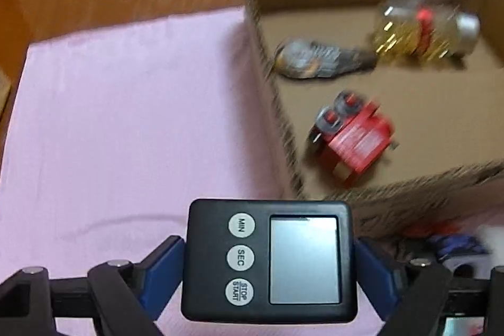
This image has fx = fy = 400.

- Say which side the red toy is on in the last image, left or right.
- right
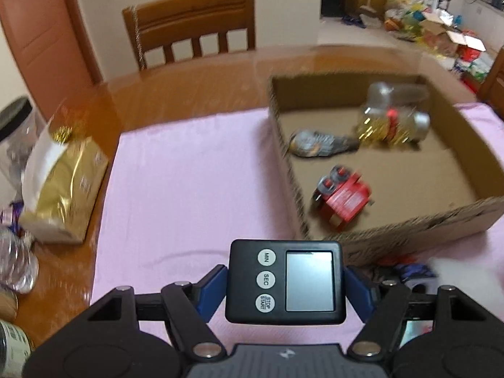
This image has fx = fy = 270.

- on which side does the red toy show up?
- right
